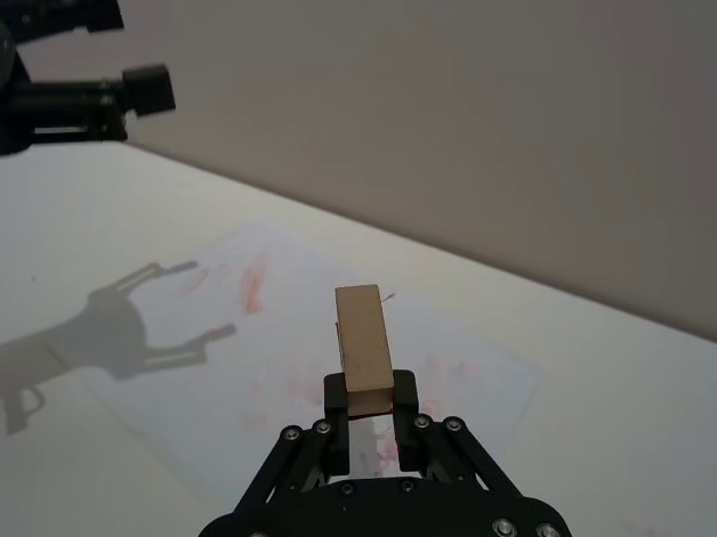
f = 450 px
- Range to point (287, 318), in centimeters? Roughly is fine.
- 34 cm.
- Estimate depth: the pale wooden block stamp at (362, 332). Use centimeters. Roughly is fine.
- 17 cm.
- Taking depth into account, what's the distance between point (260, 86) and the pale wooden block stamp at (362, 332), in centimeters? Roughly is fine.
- 33 cm.
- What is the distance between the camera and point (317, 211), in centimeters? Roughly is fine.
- 46 cm.
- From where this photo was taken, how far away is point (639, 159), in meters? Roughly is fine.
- 0.32 m.
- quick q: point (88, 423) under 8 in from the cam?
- No.
